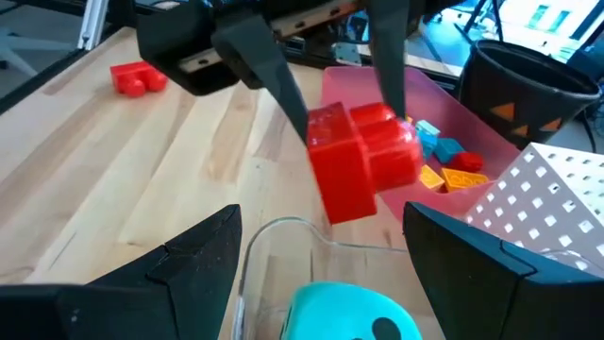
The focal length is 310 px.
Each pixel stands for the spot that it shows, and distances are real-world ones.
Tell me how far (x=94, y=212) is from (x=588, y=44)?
3.990 meters

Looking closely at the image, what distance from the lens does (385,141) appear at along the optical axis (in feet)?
0.359

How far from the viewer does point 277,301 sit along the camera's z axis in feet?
0.854

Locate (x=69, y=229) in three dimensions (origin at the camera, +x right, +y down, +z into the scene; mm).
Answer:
(-202, 53, 267)

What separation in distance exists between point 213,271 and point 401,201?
0.296 metres

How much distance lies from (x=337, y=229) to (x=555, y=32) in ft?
14.215

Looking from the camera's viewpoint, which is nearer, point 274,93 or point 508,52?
point 274,93

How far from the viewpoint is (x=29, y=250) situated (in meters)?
0.248

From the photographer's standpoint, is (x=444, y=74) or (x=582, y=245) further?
(x=444, y=74)

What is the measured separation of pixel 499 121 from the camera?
16.70 inches

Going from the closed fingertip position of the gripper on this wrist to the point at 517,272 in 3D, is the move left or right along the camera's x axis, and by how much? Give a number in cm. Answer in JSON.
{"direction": "right", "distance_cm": 3.2}

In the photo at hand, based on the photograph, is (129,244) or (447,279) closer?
(447,279)

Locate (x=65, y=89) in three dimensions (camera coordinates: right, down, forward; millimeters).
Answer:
(-306, -103, 397)

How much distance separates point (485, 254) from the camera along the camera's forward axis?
68 mm

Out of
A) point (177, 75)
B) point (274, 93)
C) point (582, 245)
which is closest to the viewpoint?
point (274, 93)

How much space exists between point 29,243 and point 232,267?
0.848 feet

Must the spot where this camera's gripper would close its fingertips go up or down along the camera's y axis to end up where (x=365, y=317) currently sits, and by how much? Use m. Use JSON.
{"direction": "down", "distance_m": 0.069}

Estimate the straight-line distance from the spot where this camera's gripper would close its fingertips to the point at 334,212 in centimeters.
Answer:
0.7

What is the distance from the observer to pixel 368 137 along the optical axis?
11.1 centimetres

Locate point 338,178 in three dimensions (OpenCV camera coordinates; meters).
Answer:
(0.013, 0.004, 0.109)

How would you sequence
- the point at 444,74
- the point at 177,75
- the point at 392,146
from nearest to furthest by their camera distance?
the point at 392,146 → the point at 177,75 → the point at 444,74

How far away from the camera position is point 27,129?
336 millimetres

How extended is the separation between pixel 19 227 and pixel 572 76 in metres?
0.704

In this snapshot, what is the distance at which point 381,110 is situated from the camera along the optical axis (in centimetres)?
12.7

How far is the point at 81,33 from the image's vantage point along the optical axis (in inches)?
19.07

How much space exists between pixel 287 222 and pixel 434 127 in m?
0.282

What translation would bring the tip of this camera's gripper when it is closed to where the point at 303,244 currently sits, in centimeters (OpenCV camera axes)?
(-0.8, 5.6, 19.7)
